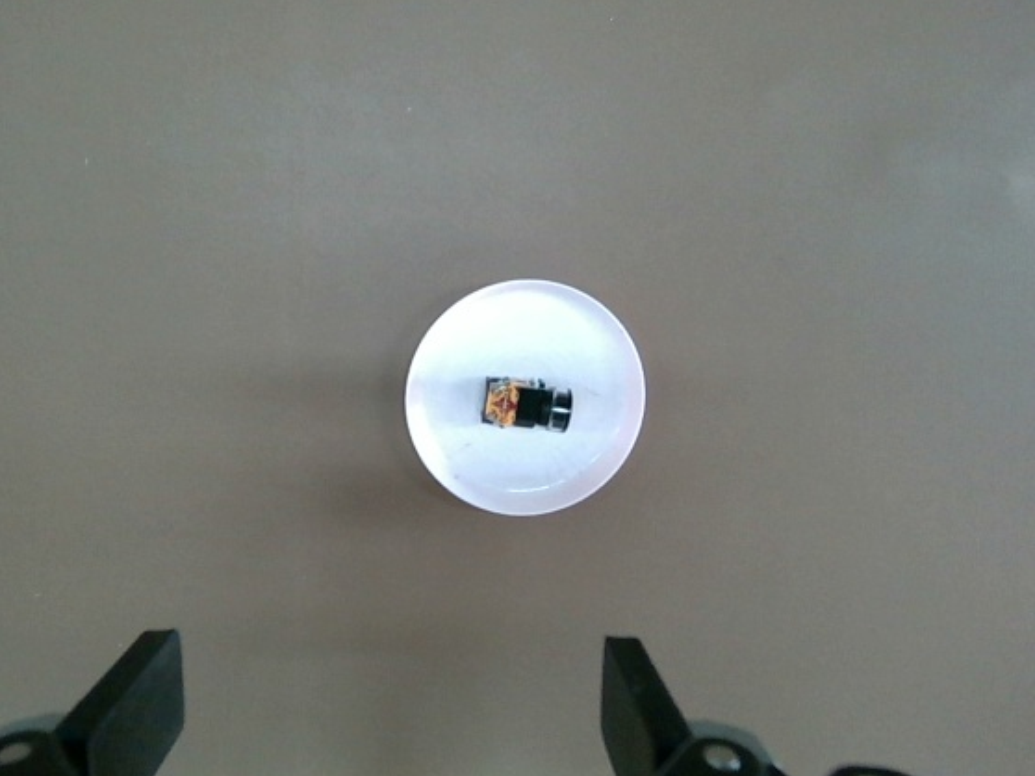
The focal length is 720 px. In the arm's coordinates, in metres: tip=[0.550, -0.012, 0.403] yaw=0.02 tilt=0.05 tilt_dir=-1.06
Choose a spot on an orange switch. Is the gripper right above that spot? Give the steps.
Orange switch: at (518, 405)
Where the gripper would land: (413, 388)
Error right in the picture: about 0.078 m
Error up in the picture: about -0.013 m
Picture right, in the arm's axes = (cos(yaw), sin(yaw)) = (cos(0.02), sin(0.02)) = (1.000, 0.020)
Picture up, in the arm's axes = (-sin(yaw), cos(yaw)) = (-0.020, 1.000)
Move = error right * picture right + error up * picture up = 0.078 * (1.000, 0.020) + (-0.013) * (-0.020, 1.000) = (0.078, -0.011) m
Target = tip + move = (0.550, -0.012) + (0.078, -0.011) = (0.628, -0.023) m
Length of the move = sqrt(0.078^2 + (-0.011)^2) = 0.079 m
Lined up (within 0.02 m)? 0.079 >= 0.02, so no
